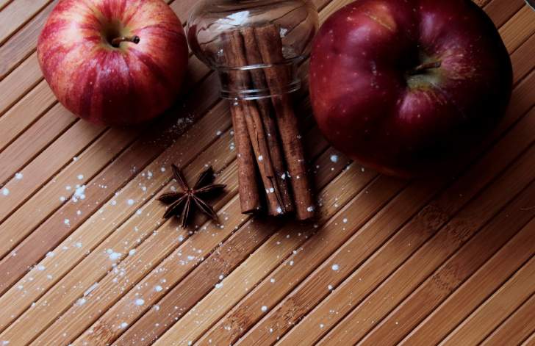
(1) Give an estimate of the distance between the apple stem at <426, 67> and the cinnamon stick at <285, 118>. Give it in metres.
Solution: 0.071 m.
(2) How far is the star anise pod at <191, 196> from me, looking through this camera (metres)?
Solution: 0.380 m.
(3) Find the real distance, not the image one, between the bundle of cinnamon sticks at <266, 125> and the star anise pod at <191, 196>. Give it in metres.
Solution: 0.046 m.
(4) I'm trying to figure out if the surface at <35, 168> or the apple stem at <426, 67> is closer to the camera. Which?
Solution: The apple stem at <426, 67>.
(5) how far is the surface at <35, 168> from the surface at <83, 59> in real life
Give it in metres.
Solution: 0.063 m.
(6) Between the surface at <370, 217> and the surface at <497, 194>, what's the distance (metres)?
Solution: 0.058 m.
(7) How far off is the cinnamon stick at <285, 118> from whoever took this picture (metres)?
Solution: 0.374 m.
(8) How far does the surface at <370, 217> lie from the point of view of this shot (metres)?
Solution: 0.383 m.
